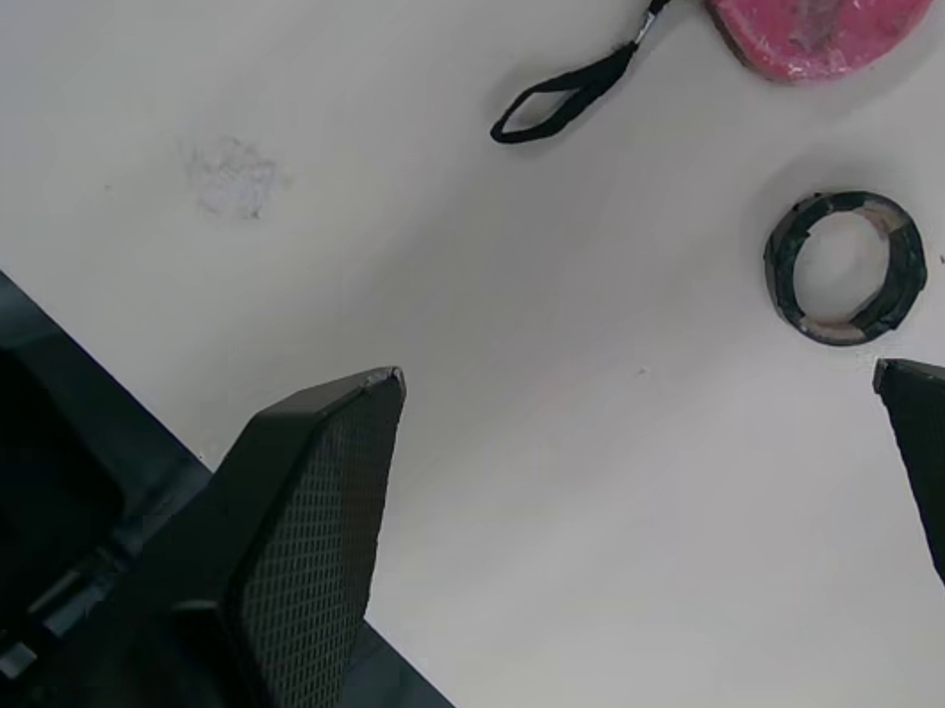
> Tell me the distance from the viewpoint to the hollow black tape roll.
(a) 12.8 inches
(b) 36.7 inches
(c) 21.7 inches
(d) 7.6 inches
(d)
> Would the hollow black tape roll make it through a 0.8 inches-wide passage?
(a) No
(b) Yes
(a)
